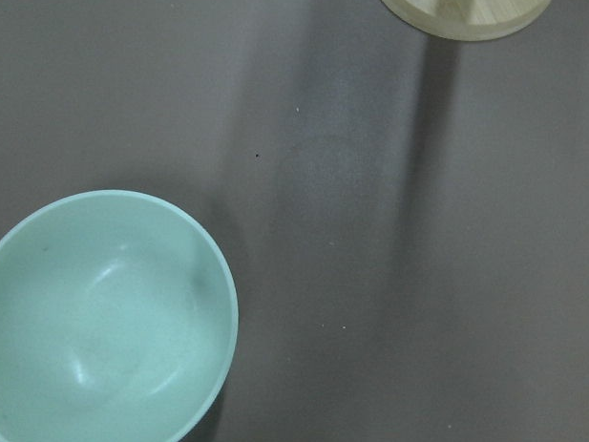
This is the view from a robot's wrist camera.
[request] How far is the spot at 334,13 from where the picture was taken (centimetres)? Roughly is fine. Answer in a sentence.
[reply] Relative to the camera, the spot at 334,13 sits at a depth of 32 centimetres.
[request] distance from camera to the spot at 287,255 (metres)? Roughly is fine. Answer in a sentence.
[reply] The spot at 287,255 lies at roughly 0.28 metres from the camera.
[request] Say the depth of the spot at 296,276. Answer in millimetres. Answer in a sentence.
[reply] Relative to the camera, the spot at 296,276 sits at a depth of 276 millimetres.
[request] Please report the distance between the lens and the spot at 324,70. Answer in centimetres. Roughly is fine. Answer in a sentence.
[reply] The distance from the camera to the spot at 324,70 is 31 centimetres.
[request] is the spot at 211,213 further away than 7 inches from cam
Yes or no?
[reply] yes
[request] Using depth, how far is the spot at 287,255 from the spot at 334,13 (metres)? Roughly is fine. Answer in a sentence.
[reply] In the real scene, the spot at 287,255 and the spot at 334,13 are separated by 0.18 metres, point to point.
